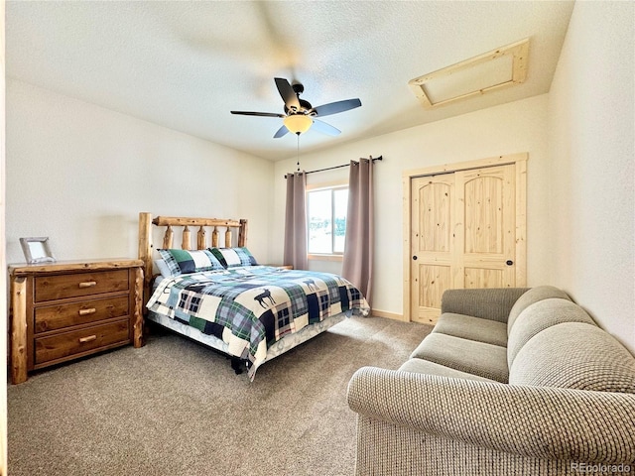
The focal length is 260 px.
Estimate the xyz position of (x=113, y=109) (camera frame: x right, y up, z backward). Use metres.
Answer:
(-2.33, 1.47, -3.02)

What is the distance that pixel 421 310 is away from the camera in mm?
3508

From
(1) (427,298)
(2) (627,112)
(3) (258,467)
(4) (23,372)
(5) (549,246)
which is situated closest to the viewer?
(2) (627,112)

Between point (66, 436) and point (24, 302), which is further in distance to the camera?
point (24, 302)

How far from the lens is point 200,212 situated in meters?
3.93

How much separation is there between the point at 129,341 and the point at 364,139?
152 inches

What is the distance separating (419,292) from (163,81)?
146 inches

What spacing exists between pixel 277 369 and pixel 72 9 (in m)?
2.95

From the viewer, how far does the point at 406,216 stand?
140 inches

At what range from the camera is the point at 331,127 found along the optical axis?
2.81 m

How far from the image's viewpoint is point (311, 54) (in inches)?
82.7

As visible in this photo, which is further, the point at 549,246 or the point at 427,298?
the point at 427,298

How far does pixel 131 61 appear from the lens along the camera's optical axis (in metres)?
2.21

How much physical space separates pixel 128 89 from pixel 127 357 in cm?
259

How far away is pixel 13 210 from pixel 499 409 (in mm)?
3748

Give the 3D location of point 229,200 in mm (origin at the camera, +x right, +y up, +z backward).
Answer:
(-1445, 612, -4344)

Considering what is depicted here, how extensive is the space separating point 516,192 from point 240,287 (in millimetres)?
3067

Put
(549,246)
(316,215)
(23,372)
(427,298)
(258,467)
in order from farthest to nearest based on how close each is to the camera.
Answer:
(316,215), (427,298), (549,246), (23,372), (258,467)

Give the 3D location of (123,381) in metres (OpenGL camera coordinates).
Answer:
(-1.51, -1.12, -2.06)

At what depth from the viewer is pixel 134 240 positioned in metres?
3.26

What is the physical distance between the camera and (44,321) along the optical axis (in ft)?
7.07

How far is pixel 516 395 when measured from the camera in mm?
713
